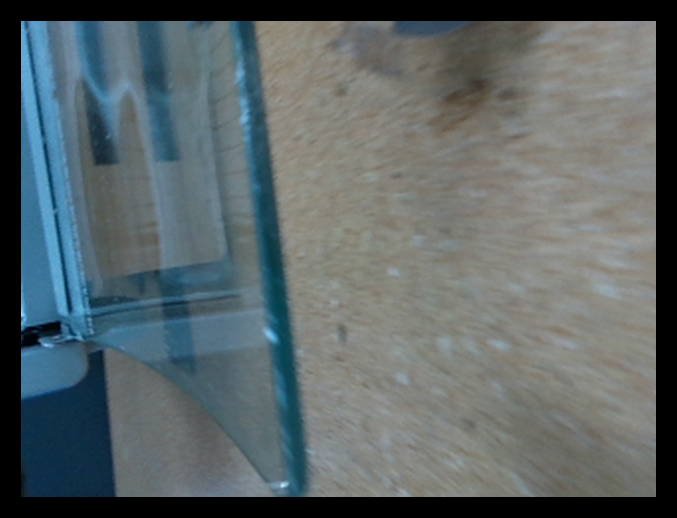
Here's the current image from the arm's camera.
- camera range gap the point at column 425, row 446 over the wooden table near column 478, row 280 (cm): 3
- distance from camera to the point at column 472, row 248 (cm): 14
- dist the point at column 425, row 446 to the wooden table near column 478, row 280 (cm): 5
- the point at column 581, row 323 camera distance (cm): 11
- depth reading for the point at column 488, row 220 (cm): 13
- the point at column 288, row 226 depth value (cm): 22
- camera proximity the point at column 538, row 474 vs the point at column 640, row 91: point at column 640, row 91
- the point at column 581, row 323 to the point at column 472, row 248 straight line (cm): 3
